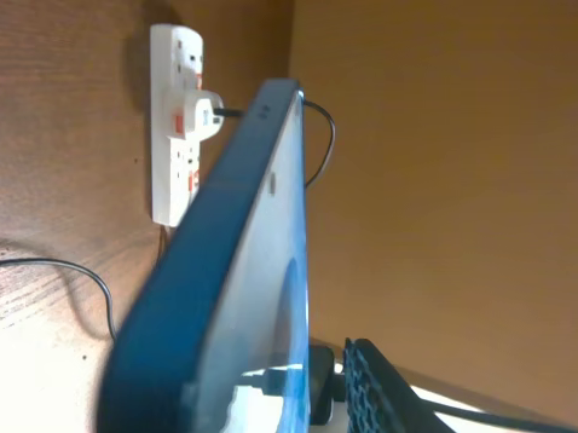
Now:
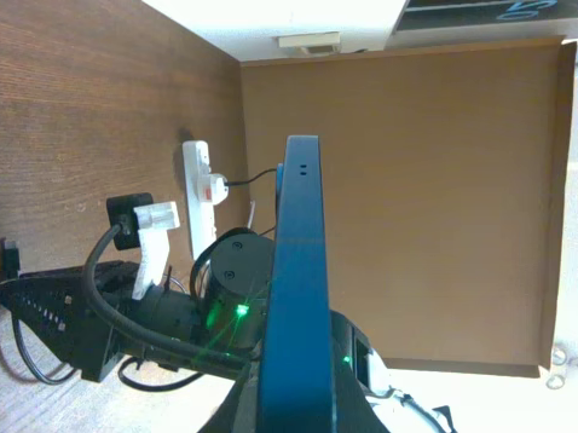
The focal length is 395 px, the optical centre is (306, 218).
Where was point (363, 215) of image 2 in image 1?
[429, 190]
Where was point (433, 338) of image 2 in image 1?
[483, 368]
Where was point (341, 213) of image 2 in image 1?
[399, 180]
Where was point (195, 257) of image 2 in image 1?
[154, 216]
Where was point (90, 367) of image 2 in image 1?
moved
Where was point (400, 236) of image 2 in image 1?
[476, 230]
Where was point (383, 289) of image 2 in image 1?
[433, 293]
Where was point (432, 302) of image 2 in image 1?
[495, 326]
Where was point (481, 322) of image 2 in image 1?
[558, 368]
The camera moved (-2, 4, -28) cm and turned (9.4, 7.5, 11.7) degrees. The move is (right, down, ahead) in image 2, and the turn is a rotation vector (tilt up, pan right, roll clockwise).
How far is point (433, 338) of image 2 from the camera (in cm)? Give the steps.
In image 1: (483, 368)
Lens distortion: small
With the camera's turn undone = (483, 368) rotated by (-9.4, -7.5, -11.7) degrees = (467, 401)
Parallax in y = 401 − 338 = 63 px
Pixels from centre = 401 − 218 = 183 px
Depth = (focal length × move down − pixels from centre × move ahead) / parallax = (395 × 4 − 183 × (-28)) / 63 = (1580 − (-5124)) / 63 = 6704 / 63 = 106.4 cm
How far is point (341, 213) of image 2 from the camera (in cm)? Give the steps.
In image 1: (399, 180)
Lens distortion: small
With the camera's turn undone = (399, 180) rotated by (-9.4, -7.5, -11.7) degrees = (343, 232)
Parallax in y = 232 − 213 = 19 px
Pixels from centre = 232 − 218 = 14 px
Depth = (focal length × move down − pixels from centre × move ahead) / parallax = (395 × 4 − 14 × (-28)) / 19 = (1580 − (-392)) / 19 = 1972 / 19 = 103.8 cm
